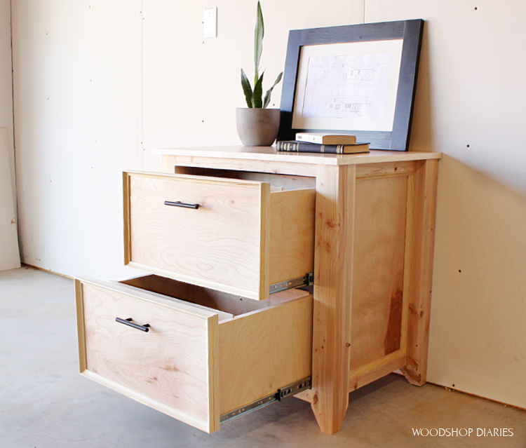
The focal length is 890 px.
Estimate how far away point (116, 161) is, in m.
3.665
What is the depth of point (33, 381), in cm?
272.7
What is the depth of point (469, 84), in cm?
260.0
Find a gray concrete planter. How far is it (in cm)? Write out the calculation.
Pixel: (257, 125)
Opposite edges: (236, 123), (278, 127)
Size in pixels = √((278 - 236)² + (127 - 123)²) = 42 px
True size ≈ 13.1 cm
Depth = focal length × true size / size in pixels = 890 × 13.1 / 42 = 277.6 cm
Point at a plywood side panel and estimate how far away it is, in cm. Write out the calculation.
Pixel: (378, 268)
Opposite edges: (372, 361), (385, 177)
Size in pixels = √((385 - 372)² + (361 - 177)²) = 184 px
True size ≈ 53.1 cm
Depth = focal length × true size / size in pixels = 890 × 53.1 / 184 = 256.8 cm
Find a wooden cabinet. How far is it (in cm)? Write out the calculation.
Pixel: (256, 261)
Opposite edges: (79, 337), (433, 231)
Size in pixels = √((433 - 79)² + (337 - 231)²) = 370 px
True size ≈ 98.3 cm
Depth = focal length × true size / size in pixels = 890 × 98.3 / 370 = 236.5 cm
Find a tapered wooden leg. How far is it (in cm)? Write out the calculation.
Pixel: (333, 296)
Opposite edges: (329, 432), (335, 167)
Size in pixels = √((335 - 329)² + (432 - 167)²) = 265 px
True size ≈ 70.6 cm
Depth = focal length × true size / size in pixels = 890 × 70.6 / 265 = 237.1 cm
